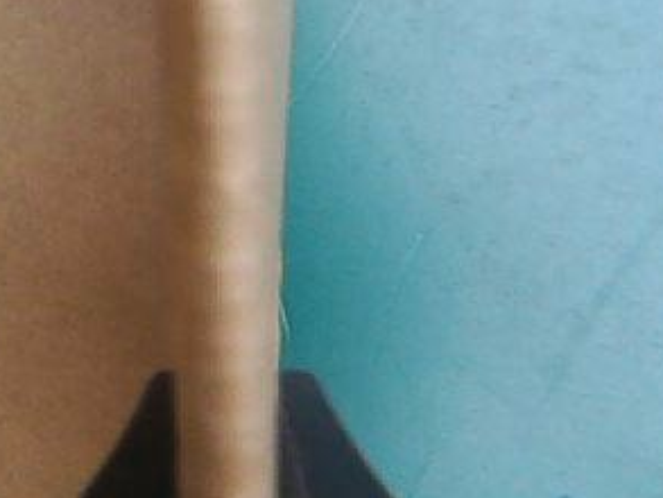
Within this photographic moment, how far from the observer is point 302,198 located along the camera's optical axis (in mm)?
252

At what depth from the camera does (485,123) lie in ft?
0.821

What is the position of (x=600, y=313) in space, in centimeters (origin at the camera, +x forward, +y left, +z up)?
(25.9, -5.9, -1.4)

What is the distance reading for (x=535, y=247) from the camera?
0.256m

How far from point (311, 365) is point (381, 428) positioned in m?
0.022

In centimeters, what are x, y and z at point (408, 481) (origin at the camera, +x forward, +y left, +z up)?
(26.5, -1.7, -5.3)

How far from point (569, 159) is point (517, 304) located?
0.113 feet

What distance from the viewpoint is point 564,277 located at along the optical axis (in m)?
0.257

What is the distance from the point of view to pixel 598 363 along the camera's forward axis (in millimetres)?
261

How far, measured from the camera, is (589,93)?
25.0cm

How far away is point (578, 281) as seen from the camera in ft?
0.845

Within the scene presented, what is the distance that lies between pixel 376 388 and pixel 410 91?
68 millimetres

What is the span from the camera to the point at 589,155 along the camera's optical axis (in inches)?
9.93

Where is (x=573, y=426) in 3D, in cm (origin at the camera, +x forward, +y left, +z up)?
(26.3, -5.4, -4.0)

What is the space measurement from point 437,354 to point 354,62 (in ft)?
0.226

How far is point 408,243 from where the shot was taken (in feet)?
0.838
